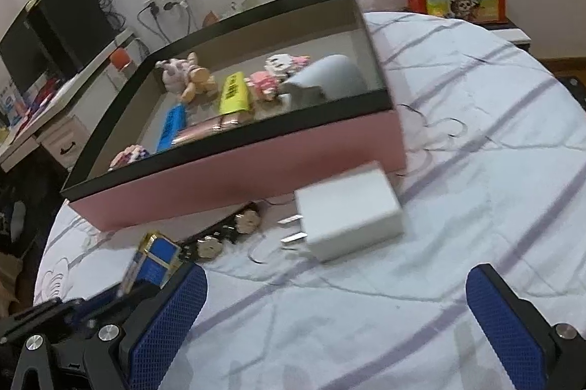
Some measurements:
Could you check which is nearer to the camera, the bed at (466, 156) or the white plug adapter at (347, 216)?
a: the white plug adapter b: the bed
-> a
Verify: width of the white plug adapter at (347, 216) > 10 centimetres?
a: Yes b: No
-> b
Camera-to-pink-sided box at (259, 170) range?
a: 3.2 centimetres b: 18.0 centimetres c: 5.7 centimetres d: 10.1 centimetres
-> b
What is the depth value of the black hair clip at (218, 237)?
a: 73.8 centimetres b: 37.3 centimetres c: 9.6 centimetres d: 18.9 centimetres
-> d
